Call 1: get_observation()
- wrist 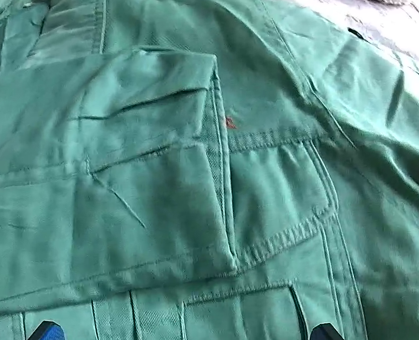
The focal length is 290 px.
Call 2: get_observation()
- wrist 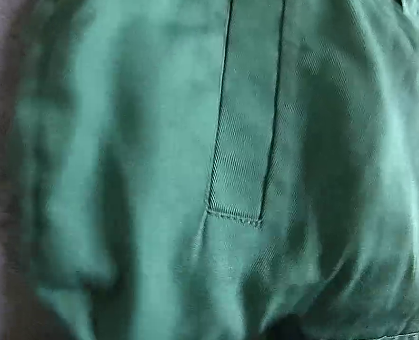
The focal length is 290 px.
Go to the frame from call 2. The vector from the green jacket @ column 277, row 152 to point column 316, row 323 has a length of 81 millimetres.
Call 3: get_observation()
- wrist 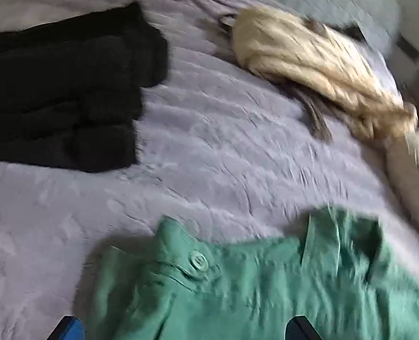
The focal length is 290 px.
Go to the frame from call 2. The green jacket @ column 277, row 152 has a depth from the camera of 107 millimetres.
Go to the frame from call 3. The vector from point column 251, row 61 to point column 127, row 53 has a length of 365 millimetres.
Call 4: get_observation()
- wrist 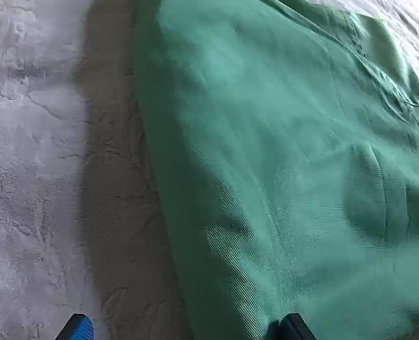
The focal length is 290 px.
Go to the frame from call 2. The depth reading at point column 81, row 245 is 85 millimetres.
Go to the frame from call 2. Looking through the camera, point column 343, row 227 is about 111 millimetres away.
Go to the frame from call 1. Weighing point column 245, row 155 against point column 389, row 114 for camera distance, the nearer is point column 245, row 155.
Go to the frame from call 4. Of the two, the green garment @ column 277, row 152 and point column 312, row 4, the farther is point column 312, row 4.
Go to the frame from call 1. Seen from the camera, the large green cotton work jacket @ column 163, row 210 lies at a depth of 141 millimetres.
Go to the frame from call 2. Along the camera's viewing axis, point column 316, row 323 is 118 millimetres out.
